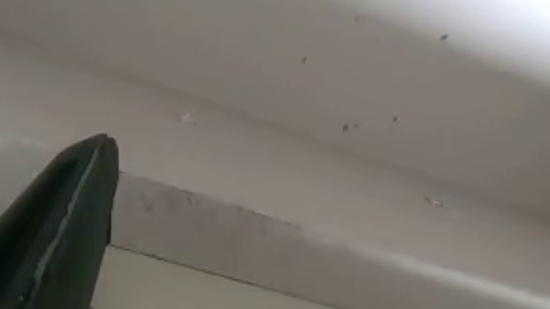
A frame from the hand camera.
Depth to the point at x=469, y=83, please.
Roughly 28 cm.

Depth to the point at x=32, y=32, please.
Roughly 27 cm.

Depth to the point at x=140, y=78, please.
Roughly 28 cm.

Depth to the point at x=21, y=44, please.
Roughly 27 cm.

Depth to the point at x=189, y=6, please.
Roughly 27 cm.

